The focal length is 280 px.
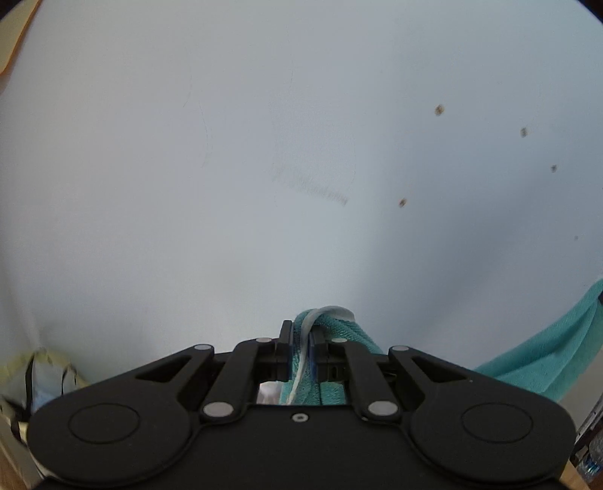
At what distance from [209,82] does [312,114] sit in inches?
6.77

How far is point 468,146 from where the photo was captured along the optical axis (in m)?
0.425

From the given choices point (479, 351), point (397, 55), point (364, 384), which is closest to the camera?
point (364, 384)

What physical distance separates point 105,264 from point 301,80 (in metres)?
0.464

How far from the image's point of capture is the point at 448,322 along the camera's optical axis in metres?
0.544

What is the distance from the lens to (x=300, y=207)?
43.7cm

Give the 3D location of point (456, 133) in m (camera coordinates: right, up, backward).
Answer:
(0.274, 0.230, -0.416)

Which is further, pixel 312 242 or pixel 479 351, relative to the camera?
pixel 479 351

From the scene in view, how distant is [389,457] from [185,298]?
475 mm

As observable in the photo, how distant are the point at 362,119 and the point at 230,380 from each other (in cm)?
43.1

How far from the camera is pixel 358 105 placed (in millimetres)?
391

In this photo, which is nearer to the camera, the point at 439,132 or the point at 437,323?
the point at 439,132

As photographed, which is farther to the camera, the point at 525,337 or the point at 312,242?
the point at 525,337

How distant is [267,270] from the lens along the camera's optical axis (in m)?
0.463

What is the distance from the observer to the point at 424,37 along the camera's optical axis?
1.152 feet

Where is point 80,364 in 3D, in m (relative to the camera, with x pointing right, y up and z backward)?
(-0.542, -0.249, -0.487)

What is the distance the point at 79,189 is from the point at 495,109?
2.635ft

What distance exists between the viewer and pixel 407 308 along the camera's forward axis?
0.516 m

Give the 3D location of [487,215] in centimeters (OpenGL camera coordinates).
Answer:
(36.7, 9.1, -47.5)

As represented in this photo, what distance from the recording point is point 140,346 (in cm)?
48.4

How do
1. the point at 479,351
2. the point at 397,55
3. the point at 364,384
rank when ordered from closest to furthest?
the point at 364,384, the point at 397,55, the point at 479,351

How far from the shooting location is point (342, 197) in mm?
439

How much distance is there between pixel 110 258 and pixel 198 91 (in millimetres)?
324
